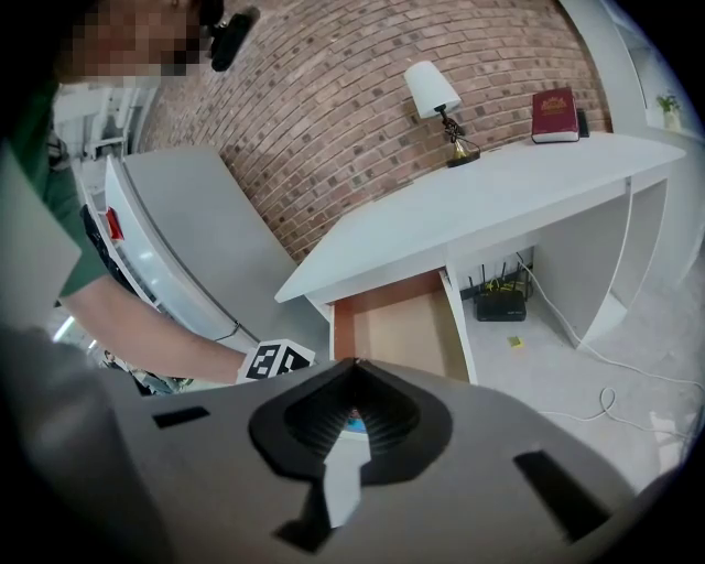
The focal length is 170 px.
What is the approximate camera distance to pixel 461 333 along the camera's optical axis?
0.250 meters

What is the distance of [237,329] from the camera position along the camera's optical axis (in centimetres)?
52.6

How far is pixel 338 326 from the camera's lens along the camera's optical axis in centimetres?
42.7

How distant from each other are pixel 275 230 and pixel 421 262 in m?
0.910

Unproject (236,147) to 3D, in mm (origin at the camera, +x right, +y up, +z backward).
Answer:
(-644, 707, -645)

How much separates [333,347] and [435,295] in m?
0.287

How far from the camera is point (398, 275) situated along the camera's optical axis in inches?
12.11

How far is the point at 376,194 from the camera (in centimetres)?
71.8

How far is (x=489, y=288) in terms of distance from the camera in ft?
2.614

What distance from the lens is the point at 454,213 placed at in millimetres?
222

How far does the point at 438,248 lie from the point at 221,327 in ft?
2.307

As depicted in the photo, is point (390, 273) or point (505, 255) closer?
point (390, 273)

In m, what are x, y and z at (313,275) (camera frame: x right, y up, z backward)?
(-0.083, 0.003, -0.323)

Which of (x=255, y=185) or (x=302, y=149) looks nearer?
(x=302, y=149)

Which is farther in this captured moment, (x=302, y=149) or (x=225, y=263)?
(x=302, y=149)

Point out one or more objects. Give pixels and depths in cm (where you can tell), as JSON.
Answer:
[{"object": "router", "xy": [501, 301], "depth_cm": 70.9}, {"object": "lamp", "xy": [434, 94]}, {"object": "desk", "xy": [486, 186], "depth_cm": 23.5}, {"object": "drawer", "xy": [402, 326], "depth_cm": 41.1}, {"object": "red book", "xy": [555, 112]}]

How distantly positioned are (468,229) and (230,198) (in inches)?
37.10

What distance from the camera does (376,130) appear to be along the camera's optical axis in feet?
1.812
